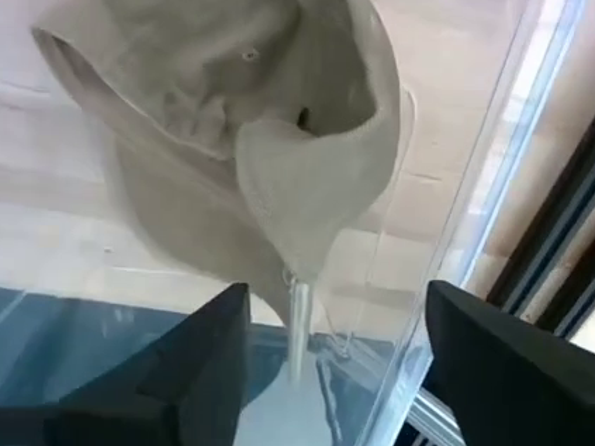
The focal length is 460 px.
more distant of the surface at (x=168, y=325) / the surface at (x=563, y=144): the surface at (x=168, y=325)
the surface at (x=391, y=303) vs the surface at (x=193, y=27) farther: the surface at (x=391, y=303)
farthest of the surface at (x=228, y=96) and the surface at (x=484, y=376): the surface at (x=228, y=96)
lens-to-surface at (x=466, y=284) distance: 33.7 cm
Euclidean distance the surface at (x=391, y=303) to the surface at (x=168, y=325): 17.0 cm
